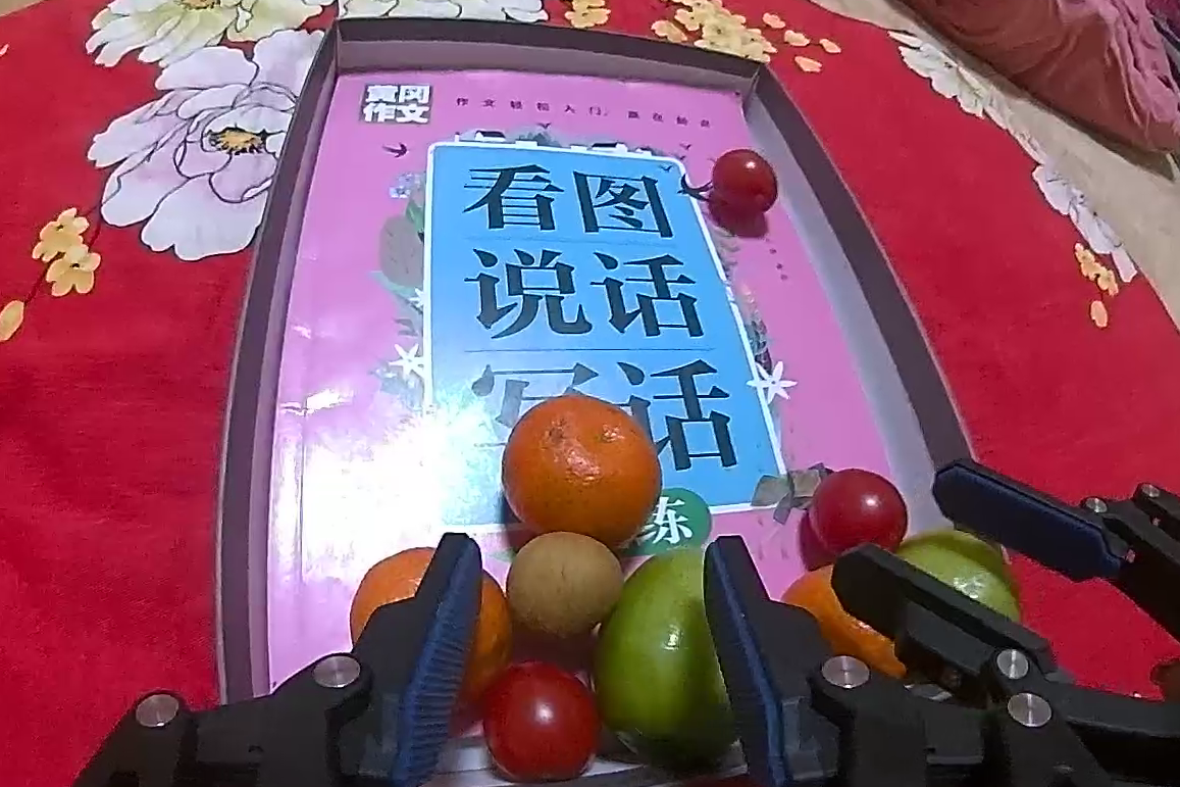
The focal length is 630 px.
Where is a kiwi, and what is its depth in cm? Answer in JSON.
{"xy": [563, 582], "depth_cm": 13.8}
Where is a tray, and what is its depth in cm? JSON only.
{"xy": [857, 263], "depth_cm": 25.1}
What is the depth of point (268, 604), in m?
0.146
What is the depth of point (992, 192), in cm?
34.0
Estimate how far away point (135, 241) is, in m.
0.188
